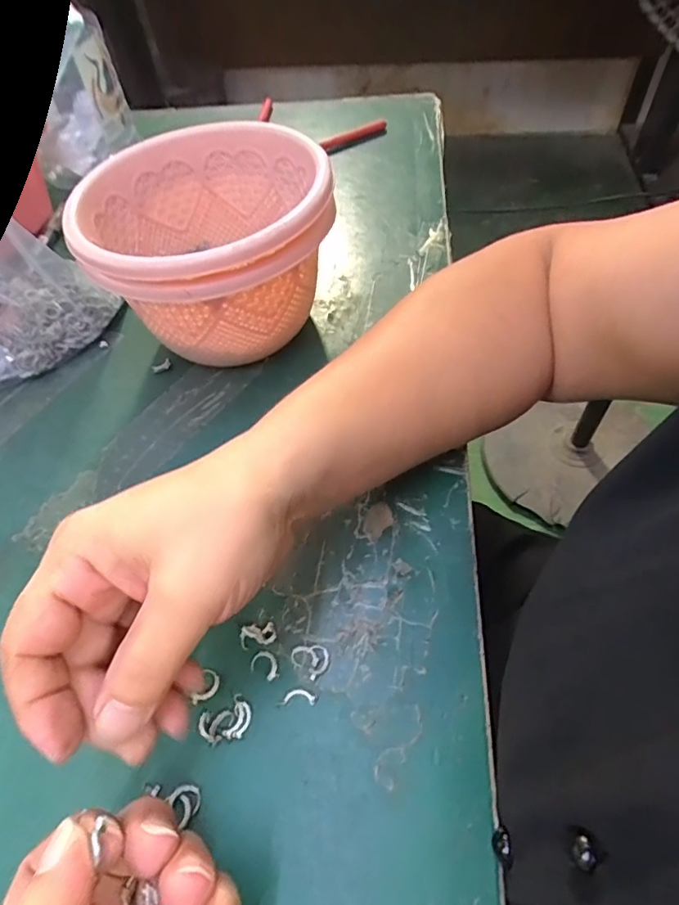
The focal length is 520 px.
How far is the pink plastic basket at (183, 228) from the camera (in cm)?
32.4
